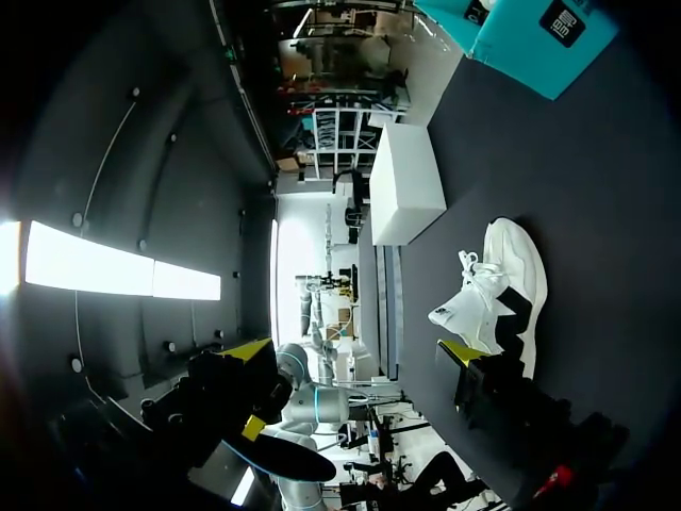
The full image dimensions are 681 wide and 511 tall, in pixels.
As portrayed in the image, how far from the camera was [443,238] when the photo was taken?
0.59m

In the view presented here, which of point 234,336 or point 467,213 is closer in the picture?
point 467,213

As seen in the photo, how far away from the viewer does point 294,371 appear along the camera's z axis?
447 millimetres

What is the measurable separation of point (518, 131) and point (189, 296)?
7.959 ft

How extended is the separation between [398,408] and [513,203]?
7.867ft

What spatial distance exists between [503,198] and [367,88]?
138.65 inches

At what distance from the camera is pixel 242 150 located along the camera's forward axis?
11.576 ft

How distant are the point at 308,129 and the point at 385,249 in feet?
9.67

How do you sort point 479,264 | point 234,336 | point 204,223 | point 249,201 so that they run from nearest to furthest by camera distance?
point 479,264
point 204,223
point 234,336
point 249,201

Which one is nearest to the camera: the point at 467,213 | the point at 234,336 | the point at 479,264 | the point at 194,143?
the point at 479,264

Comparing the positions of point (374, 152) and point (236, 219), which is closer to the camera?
point (374, 152)

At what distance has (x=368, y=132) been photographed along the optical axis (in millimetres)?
3857

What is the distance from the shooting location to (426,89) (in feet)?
6.71

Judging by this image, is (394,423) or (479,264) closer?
(479,264)

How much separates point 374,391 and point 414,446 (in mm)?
1746

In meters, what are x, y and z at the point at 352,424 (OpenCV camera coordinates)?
(-0.080, 3.733, 4.173)

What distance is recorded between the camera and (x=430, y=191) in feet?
1.82

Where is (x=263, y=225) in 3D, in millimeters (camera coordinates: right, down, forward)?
(-2151, -855, 4828)

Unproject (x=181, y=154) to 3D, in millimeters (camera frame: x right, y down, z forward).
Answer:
(-2577, -1580, 2258)

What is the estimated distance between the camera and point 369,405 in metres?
2.08

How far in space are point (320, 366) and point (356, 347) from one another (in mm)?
2630

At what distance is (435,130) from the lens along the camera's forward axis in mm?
554

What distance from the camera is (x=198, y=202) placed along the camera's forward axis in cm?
295.4
